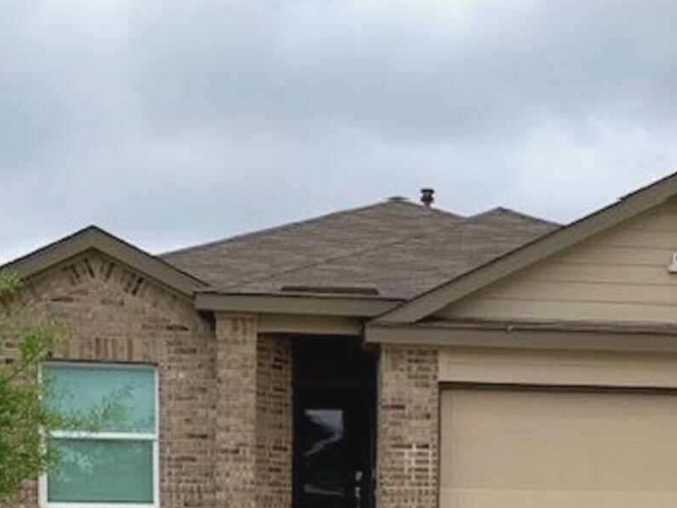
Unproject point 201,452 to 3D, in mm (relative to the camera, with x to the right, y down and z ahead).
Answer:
(-1452, 2106, 10875)

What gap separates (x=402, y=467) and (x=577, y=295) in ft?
8.74

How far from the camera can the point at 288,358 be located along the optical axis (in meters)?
11.7

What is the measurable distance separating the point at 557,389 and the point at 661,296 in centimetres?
155

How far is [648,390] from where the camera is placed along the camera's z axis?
35.3 ft

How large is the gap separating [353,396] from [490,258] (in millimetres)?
2380

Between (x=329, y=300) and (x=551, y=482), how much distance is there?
303 cm

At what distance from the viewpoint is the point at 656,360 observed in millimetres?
10697

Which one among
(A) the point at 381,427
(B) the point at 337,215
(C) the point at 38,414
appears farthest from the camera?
(B) the point at 337,215

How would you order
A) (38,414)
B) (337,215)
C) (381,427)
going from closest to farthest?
1. (38,414)
2. (381,427)
3. (337,215)

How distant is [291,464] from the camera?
38.2 feet

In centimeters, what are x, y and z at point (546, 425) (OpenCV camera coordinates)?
(221, 182, 1071)

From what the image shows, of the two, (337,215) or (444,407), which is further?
(337,215)

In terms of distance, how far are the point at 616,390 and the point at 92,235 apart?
227 inches

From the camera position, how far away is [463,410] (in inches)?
421

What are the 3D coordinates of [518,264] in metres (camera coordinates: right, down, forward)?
(1.90, 0.11, 10.76)

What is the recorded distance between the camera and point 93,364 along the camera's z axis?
36.0 ft

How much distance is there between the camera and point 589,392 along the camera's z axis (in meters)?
10.7

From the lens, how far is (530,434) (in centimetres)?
1069

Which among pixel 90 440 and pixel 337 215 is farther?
pixel 337 215

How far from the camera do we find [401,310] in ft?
34.5

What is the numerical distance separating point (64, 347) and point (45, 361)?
45cm
